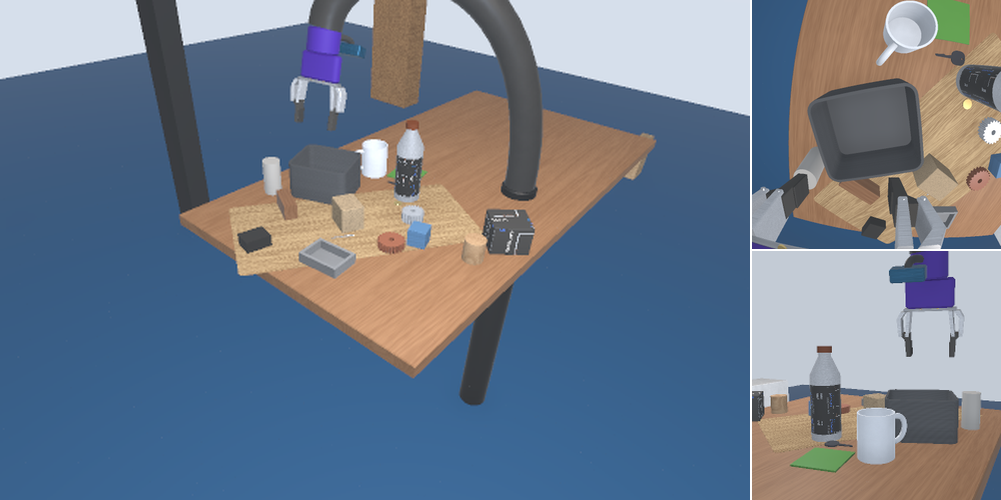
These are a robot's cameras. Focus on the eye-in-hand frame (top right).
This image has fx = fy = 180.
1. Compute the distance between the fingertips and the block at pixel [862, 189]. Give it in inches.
6.9 inches from the fingertips.
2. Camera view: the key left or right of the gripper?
I'd say right.
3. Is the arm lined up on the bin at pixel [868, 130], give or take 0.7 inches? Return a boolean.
false
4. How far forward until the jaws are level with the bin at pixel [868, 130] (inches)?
Looks like 6.4 inches.
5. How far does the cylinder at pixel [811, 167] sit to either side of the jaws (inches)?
For the cylinder at pixel [811, 167]: 3.0 inches left.
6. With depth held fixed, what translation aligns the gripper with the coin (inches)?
8.0 inches right and 3.5 inches up, roughly.
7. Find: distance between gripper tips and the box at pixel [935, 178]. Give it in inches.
The fingertips are 7.5 inches from the box at pixel [935, 178].
